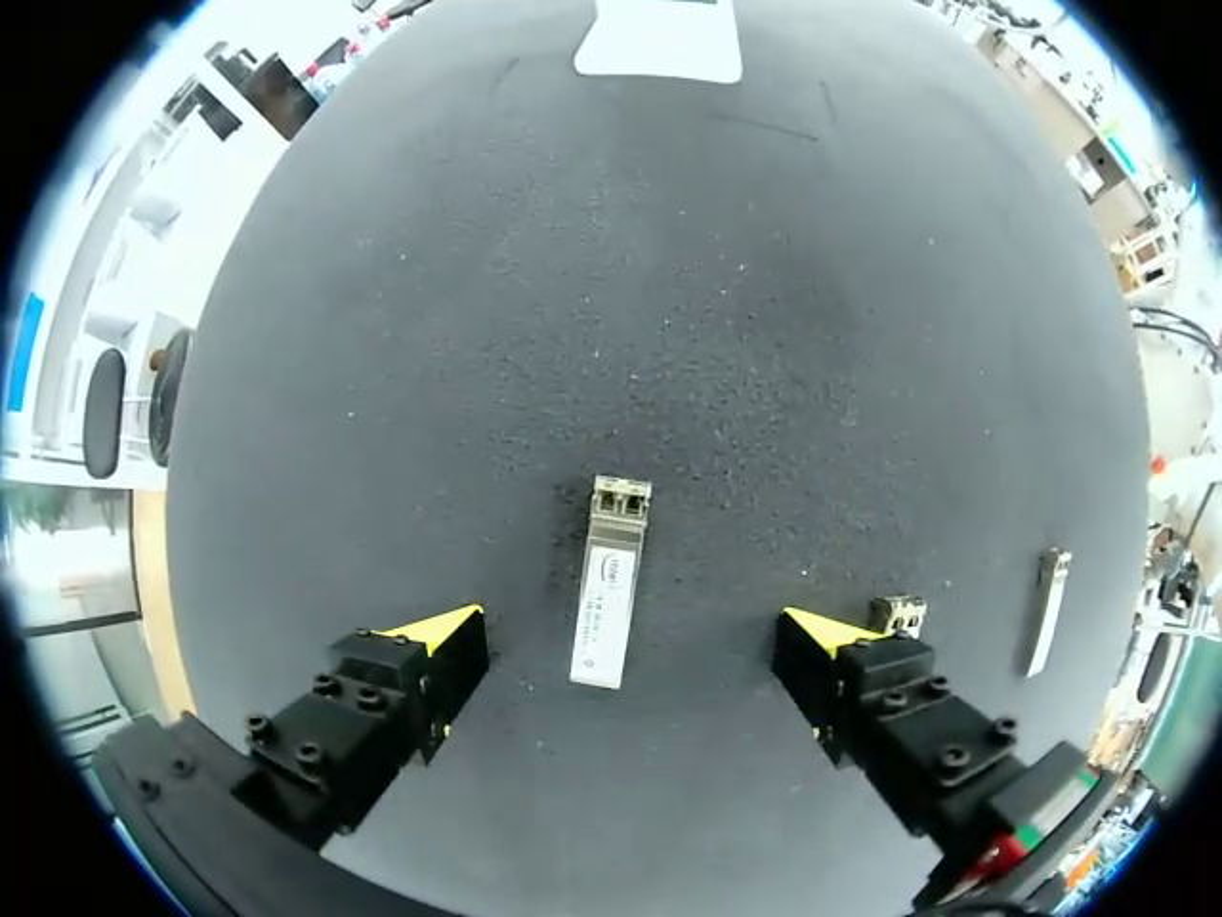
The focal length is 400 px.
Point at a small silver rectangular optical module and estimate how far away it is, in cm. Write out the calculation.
Position in the image: (608, 614)
Edge pixels: (581, 579), (634, 586)
Apparent size = √((634 - 581)² + (586 - 579)²) = 53 px
Physical size ≈ 1.4 cm
Depth = focal length × physical size / apparent size = 400 × 1.4 / 53 = 10.6 cm
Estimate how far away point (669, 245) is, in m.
0.111
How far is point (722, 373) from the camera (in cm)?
10.7
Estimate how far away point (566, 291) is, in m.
0.111
